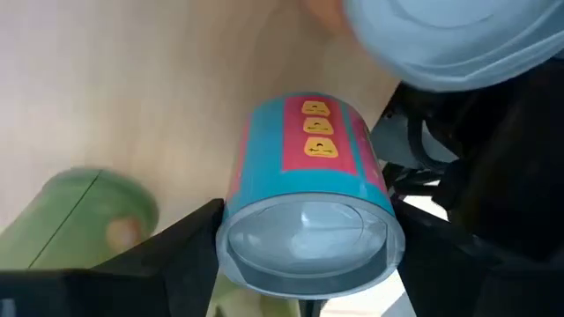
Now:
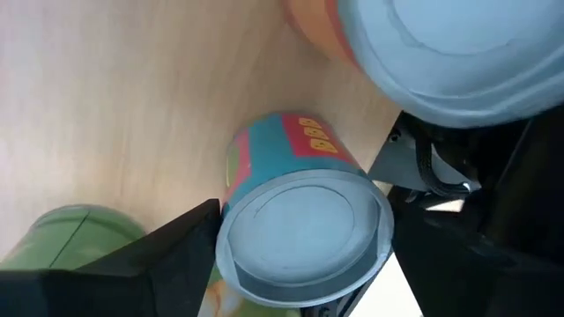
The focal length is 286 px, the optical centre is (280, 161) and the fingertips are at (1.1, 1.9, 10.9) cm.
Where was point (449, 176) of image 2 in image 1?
[438, 153]
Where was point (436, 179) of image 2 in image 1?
[426, 156]
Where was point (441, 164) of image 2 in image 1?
[430, 140]
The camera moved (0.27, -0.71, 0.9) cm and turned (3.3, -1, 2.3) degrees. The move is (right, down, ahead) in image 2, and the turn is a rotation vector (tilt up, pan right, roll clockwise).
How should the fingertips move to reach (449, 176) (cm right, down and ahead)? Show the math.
Same point in image 1: (438, 153)
Lens distortion: small
With the camera's turn undone = (438, 153) rotated by (-3.3, 1, -2.3) degrees = (444, 163)
Disparity in y = 163 - 176 = -13 px
Pixels from centre = 163 - 161 = 2 px
Depth = (focal length × move down - pixels from centre × move ahead) / disparity = (286 × (-0.71) - 2 × 0.9) / (-13) = (-203.06 - 1.8) / (-13) = -204.86 / (-13) = 15.8 cm
Right of the camera = (x - centre x) × depth / focal length = (449 - 280) × 15.8 / 286 = 9.3 cm
Down from the camera = (y - centre y) × depth / focal length = (176 - 161) × 15.8 / 286 = 0.8 cm
Offset = (right, down, depth) - fingertips = (9.3, 0.8, 15.8) - (1.1, 1.9, 10.9) = (8.2, -1.1, 4.9) cm
Between the fingers? no
